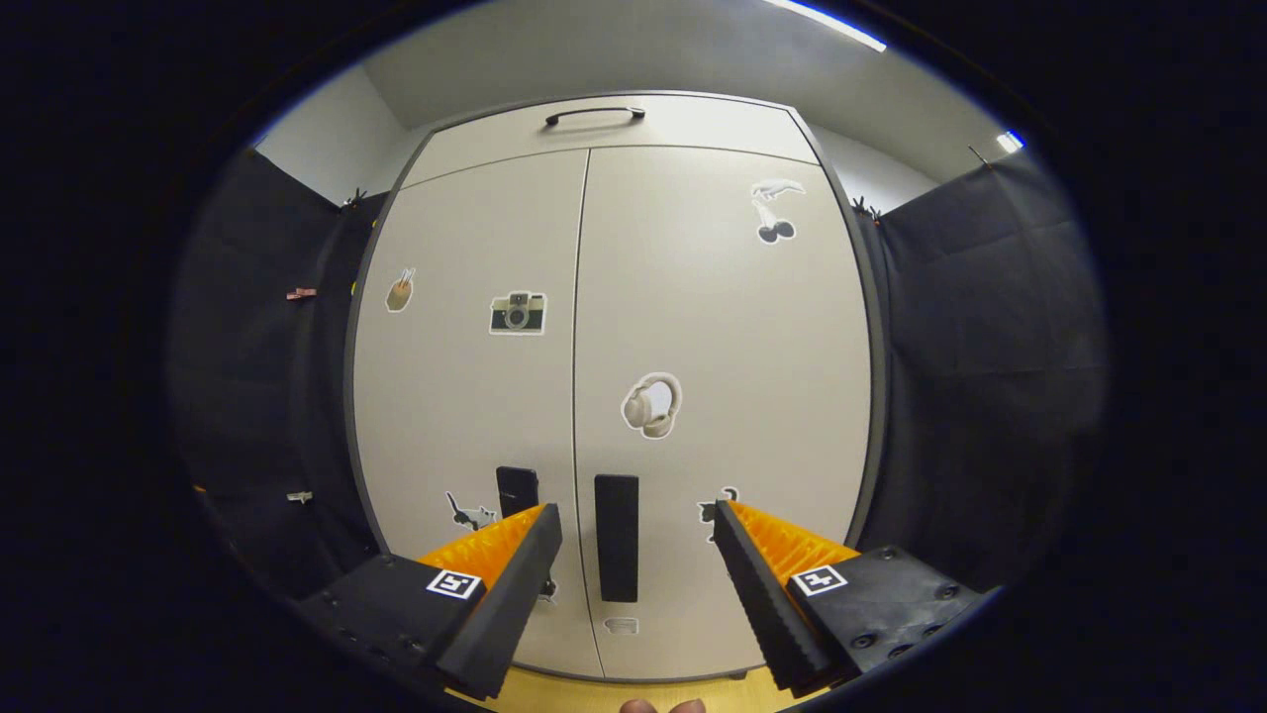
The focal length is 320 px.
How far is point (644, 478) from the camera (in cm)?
23.3
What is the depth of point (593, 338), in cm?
24.4
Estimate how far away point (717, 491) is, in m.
0.229
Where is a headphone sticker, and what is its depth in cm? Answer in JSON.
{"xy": [653, 399], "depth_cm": 23.7}
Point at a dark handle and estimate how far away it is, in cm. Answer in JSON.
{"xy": [614, 486], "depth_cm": 22.7}
